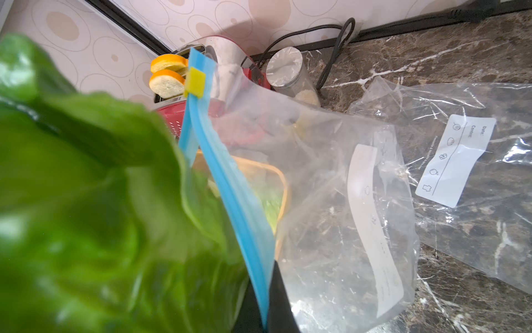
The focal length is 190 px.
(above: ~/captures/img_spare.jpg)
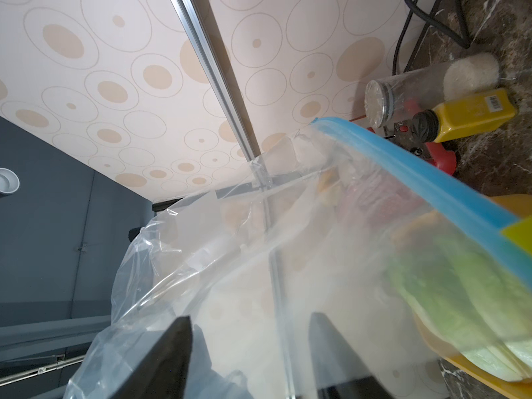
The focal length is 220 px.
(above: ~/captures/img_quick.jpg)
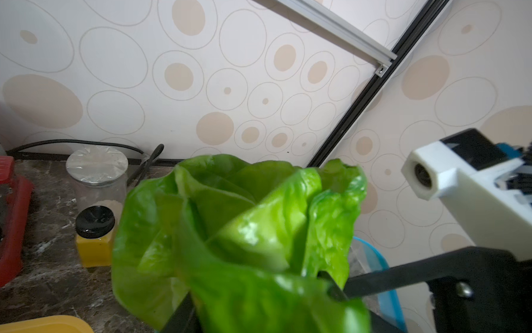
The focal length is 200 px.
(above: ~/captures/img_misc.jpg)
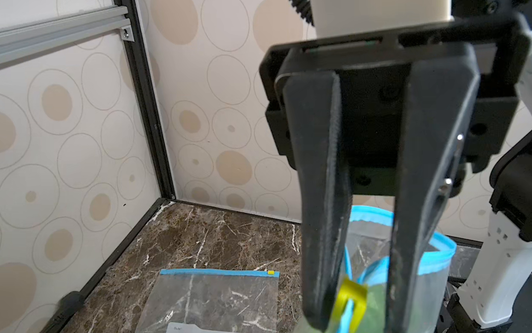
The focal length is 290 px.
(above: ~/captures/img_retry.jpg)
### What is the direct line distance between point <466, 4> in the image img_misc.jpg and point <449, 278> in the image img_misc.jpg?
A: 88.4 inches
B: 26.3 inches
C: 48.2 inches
B

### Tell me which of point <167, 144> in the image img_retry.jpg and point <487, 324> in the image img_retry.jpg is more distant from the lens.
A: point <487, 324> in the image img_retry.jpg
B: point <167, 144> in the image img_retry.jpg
B

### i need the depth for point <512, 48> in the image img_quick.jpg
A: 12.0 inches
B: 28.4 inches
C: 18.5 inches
A

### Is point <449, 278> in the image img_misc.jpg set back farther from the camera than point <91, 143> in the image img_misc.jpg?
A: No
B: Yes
A

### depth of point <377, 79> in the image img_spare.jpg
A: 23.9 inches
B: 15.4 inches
B

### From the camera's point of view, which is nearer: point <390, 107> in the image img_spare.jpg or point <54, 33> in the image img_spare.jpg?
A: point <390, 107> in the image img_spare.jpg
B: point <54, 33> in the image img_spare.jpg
A

